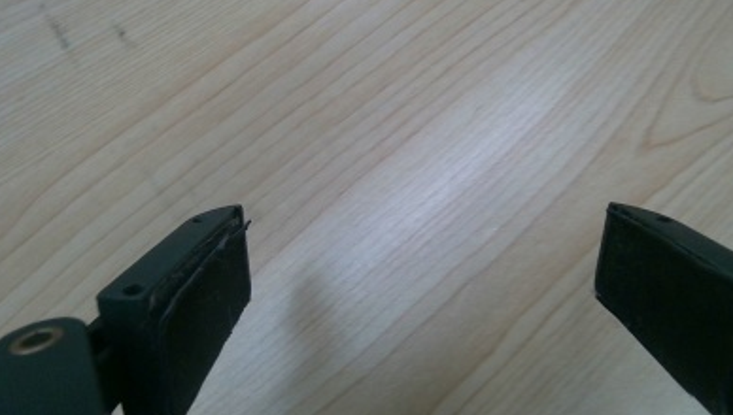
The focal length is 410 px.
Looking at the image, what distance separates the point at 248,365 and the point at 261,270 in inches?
1.12

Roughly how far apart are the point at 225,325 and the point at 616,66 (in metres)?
0.156

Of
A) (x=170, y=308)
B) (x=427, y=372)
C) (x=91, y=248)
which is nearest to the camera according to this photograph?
(x=170, y=308)

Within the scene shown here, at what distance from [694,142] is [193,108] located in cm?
17.8

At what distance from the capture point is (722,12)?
150 mm

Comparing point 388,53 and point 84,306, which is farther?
point 388,53

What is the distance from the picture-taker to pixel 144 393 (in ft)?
0.216

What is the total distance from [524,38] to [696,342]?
0.123 metres

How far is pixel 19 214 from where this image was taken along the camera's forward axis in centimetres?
14.7

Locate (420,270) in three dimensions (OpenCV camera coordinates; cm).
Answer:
(1.7, 2.0, 12.9)

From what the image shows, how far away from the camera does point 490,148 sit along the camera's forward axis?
14.0 centimetres

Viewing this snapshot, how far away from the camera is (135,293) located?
65 mm

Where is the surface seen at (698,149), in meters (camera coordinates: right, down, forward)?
(0.112, -0.020, 0.134)

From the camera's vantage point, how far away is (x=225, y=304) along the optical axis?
0.280ft

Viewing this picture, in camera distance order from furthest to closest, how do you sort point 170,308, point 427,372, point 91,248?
point 91,248, point 427,372, point 170,308

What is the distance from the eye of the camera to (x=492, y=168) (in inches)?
5.43

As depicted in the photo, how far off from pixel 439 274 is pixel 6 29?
204mm

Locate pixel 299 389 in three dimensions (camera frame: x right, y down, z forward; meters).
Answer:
(-0.020, 0.053, 0.121)

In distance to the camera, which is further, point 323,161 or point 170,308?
point 323,161

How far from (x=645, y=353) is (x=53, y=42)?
0.243 metres

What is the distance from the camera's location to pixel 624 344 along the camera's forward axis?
0.117 meters

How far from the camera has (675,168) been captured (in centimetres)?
13.2

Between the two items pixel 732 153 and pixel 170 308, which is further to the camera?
pixel 732 153
